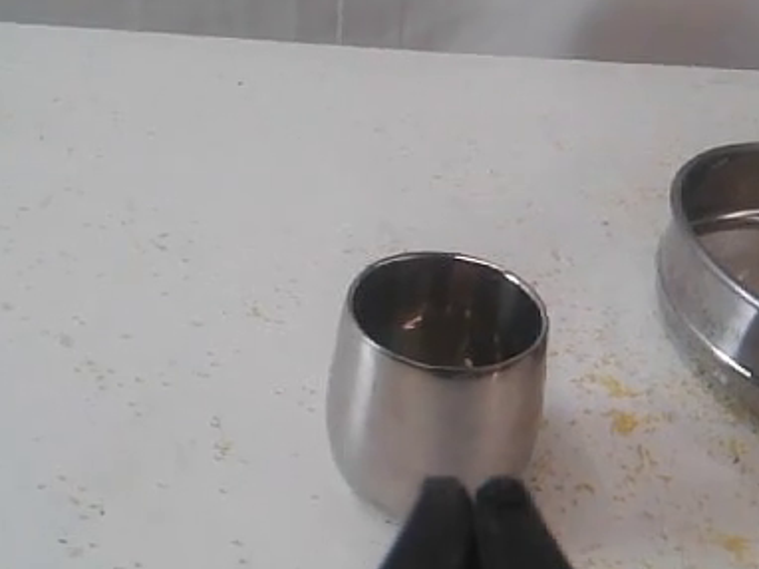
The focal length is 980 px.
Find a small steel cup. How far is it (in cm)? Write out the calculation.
Location: (436, 377)
Endpoints: (330, 379), (543, 391)
Size in pixels = sqrt((543 - 330)^2 + (391 - 379)^2) = 213 px
Actual size ≈ 6.8 cm
Depth = focal length * actual size / size in pixels = 980 * 6.8 / 213 = 31.3 cm
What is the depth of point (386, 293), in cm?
33.4
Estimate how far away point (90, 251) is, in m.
0.44
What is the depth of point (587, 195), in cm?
55.8
